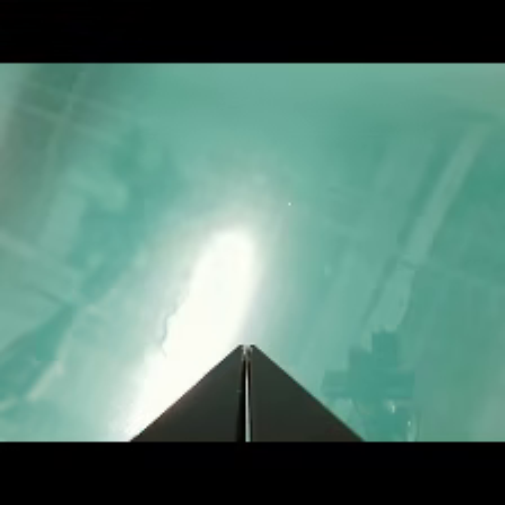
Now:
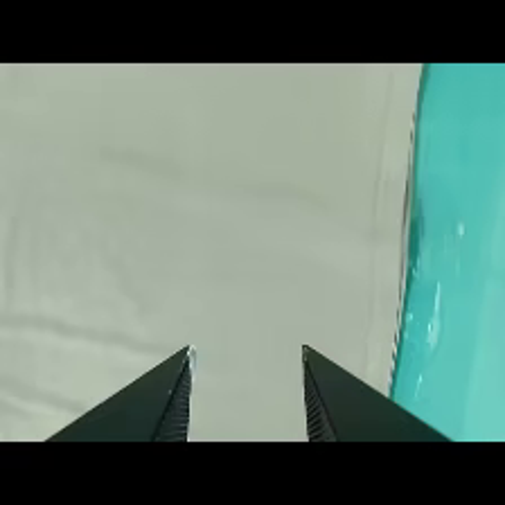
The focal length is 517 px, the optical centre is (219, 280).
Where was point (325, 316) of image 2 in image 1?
out of view
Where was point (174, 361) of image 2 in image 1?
on the gripper
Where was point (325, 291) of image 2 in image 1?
out of view
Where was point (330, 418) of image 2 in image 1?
on the gripper
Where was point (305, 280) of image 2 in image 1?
out of view
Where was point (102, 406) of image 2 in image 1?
on the gripper
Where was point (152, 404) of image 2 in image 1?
on the gripper
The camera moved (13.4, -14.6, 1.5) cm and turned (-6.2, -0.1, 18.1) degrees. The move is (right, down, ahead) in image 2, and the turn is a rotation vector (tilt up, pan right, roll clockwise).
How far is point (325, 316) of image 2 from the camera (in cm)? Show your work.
In image 1: out of view, so can't triangulate
Depth ≈ 37.9 cm
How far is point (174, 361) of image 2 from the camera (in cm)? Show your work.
In image 1: it moves with the camera, so can't triangulate
Depth ≈ 15.2 cm
